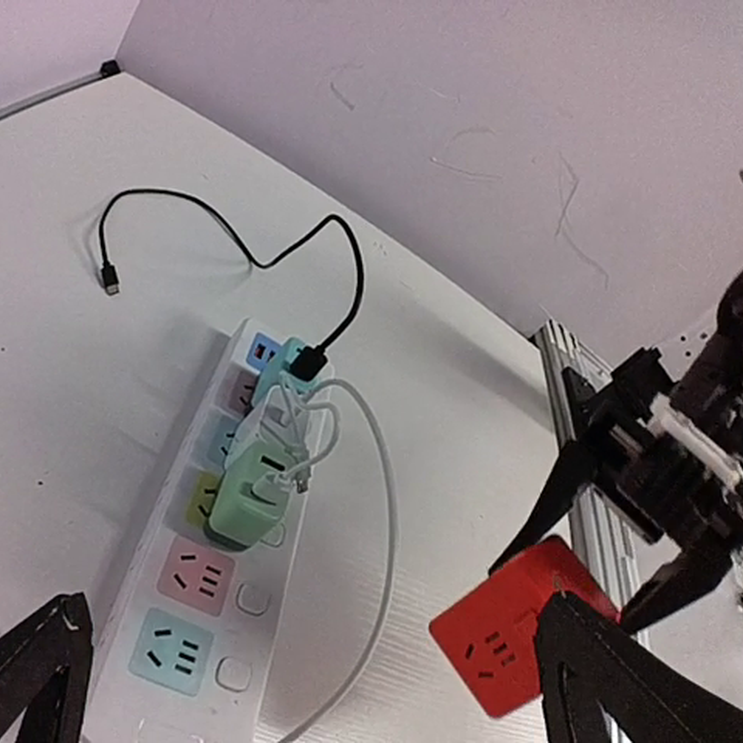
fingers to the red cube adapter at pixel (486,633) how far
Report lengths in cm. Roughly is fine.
Roughly 15 cm
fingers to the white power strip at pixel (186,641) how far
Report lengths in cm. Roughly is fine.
Roughly 16 cm
